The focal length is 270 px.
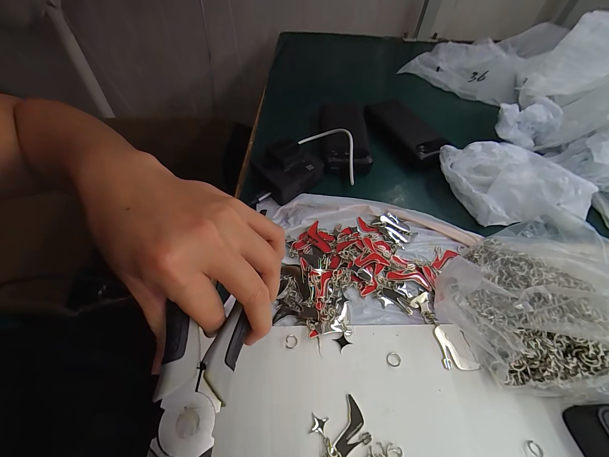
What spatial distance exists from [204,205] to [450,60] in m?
0.637

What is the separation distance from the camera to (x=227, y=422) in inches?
8.28

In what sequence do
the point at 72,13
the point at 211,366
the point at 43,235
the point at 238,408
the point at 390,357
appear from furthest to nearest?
the point at 72,13 → the point at 43,235 → the point at 390,357 → the point at 238,408 → the point at 211,366

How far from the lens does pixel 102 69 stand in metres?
0.861

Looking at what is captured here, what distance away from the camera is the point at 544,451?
210 mm

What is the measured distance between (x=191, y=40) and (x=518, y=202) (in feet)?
3.268

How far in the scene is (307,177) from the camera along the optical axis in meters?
0.354

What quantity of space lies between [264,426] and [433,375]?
0.502 feet

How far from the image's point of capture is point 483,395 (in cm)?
23.2

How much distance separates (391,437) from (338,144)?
13.00 inches

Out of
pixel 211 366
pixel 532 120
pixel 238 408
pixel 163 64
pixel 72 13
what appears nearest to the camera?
pixel 211 366

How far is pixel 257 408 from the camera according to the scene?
0.720 ft

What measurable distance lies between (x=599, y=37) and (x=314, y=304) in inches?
22.36

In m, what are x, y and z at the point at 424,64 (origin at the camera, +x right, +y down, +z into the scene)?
(0.261, -0.356, 0.577)

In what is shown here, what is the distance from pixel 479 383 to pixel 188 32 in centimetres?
108.7

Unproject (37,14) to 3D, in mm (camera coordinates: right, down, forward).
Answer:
(-530, -424, 528)

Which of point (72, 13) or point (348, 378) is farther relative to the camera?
point (72, 13)

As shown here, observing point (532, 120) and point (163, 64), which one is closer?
point (532, 120)

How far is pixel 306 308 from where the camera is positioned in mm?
270

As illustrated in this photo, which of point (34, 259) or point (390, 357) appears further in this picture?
point (34, 259)

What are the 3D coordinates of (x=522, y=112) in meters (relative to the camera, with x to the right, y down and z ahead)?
(0.316, -0.169, 0.385)

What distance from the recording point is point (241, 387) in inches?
8.86

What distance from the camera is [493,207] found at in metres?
0.311
